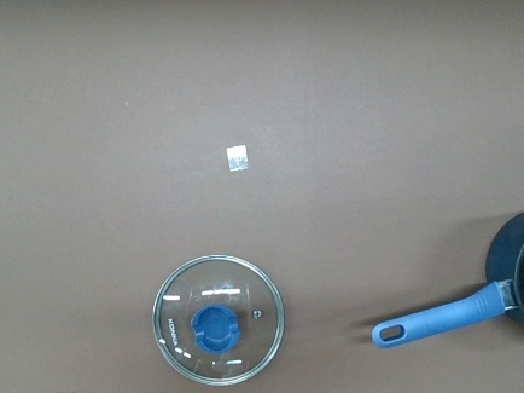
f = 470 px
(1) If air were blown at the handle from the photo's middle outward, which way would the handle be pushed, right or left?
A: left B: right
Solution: B
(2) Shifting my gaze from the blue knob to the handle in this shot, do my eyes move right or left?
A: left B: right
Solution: B
